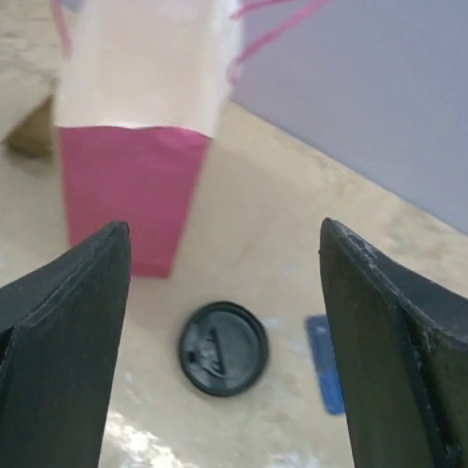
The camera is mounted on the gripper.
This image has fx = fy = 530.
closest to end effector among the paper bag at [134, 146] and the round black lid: the paper bag
